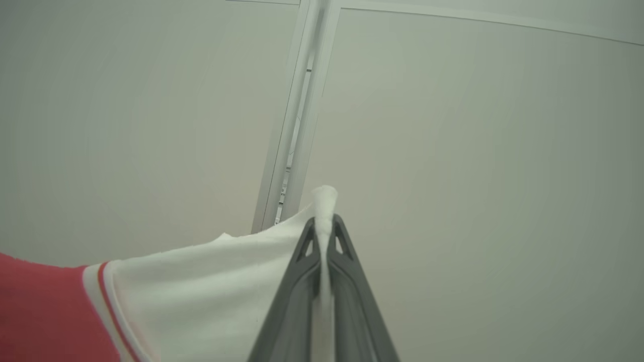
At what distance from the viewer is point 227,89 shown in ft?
1.627

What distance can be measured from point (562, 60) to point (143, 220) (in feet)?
2.628

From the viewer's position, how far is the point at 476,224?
0.379 meters

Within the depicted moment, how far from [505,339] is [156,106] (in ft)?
2.487

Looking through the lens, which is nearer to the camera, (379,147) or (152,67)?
(379,147)

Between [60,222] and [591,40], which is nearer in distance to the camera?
[591,40]

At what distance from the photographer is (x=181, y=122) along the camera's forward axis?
1.679 feet

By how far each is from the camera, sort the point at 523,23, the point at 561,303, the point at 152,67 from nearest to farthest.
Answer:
1. the point at 561,303
2. the point at 523,23
3. the point at 152,67

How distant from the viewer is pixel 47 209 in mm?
556

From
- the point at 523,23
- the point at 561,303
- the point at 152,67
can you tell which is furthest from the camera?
the point at 152,67

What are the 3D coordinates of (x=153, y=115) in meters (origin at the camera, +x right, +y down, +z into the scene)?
(-0.357, -0.184, 0.525)

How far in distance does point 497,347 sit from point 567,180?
26.7 centimetres

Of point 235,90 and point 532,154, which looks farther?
point 235,90

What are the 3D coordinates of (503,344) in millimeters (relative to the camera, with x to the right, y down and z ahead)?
(265, 207, 350)

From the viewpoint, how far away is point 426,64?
424mm

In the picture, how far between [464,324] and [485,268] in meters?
0.089

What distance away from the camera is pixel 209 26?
51.6 cm

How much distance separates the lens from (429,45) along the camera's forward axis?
1.400 ft

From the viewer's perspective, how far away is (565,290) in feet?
1.115

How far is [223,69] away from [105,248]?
0.448m

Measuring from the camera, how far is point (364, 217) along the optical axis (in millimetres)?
423

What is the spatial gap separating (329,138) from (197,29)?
0.384 m

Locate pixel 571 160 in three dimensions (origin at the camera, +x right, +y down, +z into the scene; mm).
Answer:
(374, -62, 355)
